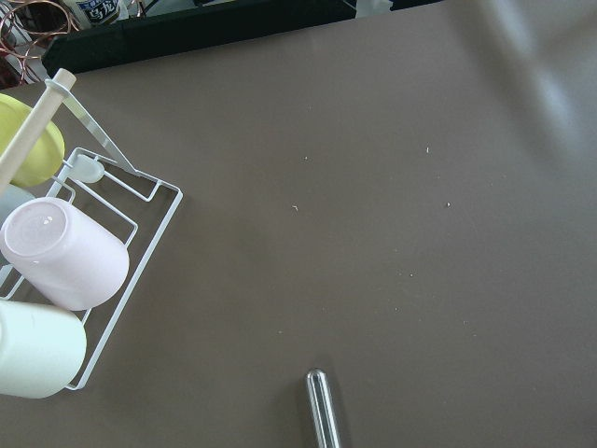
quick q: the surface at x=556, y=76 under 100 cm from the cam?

Yes.

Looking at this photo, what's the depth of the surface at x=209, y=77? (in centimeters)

Maybe 54.2 cm.

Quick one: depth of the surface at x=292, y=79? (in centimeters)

Maybe 54.6 cm.

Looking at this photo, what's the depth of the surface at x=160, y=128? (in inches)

Close to 20.5 in.

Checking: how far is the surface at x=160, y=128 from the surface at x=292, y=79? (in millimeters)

173 mm

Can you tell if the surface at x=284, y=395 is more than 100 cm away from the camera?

No.

